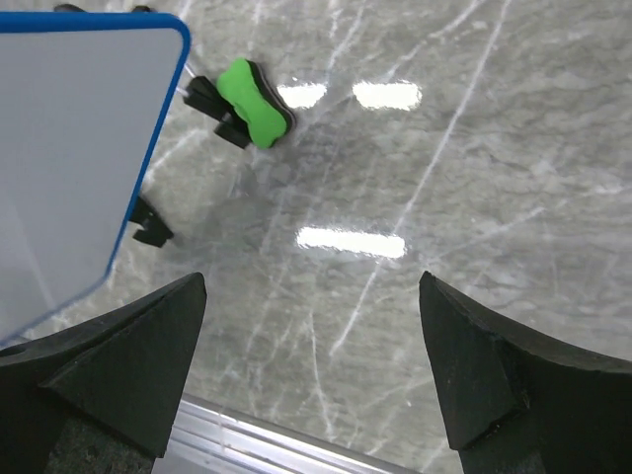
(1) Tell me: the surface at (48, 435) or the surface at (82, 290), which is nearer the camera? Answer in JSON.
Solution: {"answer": "surface at (48, 435)"}
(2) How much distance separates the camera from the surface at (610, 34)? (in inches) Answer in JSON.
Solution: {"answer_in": 9.4}
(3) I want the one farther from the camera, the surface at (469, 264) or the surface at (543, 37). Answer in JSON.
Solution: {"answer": "surface at (469, 264)"}
